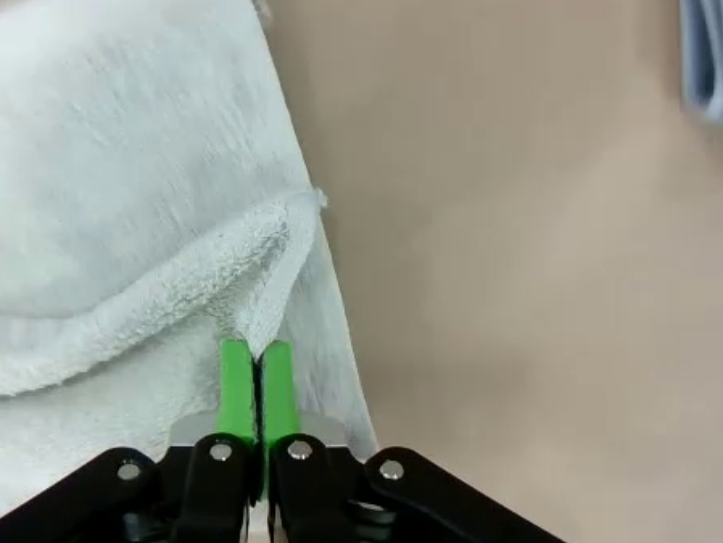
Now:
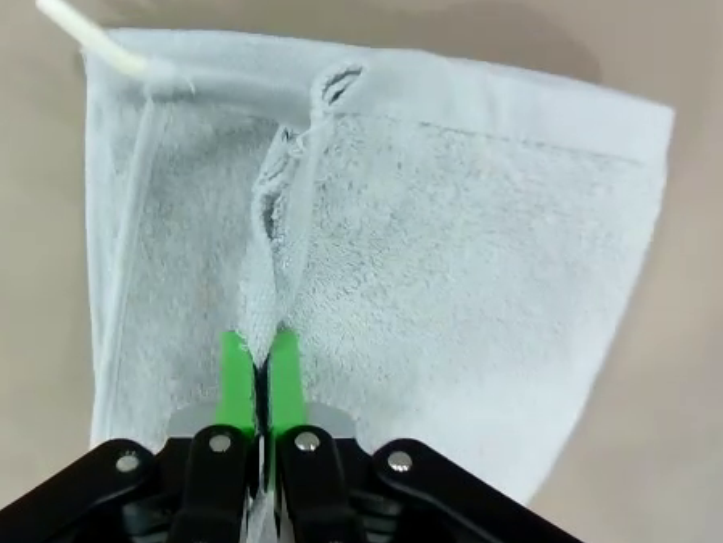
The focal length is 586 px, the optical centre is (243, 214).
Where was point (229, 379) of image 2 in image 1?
moved
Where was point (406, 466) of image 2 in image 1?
on the gripper
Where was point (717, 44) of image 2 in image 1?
out of view
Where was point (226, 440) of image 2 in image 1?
on the gripper
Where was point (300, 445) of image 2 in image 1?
on the gripper
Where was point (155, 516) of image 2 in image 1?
on the gripper
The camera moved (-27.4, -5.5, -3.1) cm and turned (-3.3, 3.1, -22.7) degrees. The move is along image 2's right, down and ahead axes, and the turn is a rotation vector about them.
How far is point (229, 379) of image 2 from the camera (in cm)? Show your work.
Match in image 1: it moved, so can't triangulate
Estimated depth: about 12.8 cm
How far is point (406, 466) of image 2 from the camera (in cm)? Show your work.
Match in image 1: it moves with the camera, so can't triangulate
Estimated depth: about 9.5 cm
